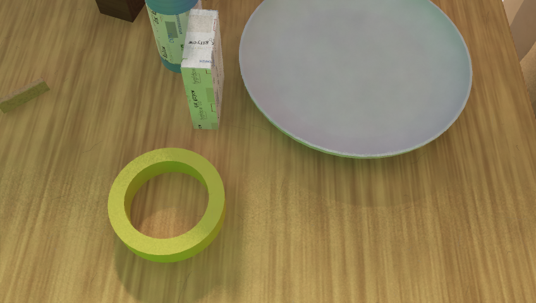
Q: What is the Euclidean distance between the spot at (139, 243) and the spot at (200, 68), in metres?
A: 0.159
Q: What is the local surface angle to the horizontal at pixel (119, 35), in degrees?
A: 0
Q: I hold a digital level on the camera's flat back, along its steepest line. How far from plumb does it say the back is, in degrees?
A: 62
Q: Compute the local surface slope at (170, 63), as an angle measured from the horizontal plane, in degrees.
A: 89
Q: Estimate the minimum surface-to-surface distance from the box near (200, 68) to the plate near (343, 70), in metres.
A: 0.017
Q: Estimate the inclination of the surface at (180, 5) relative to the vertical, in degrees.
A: 0
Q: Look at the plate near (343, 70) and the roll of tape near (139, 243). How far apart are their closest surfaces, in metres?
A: 0.073
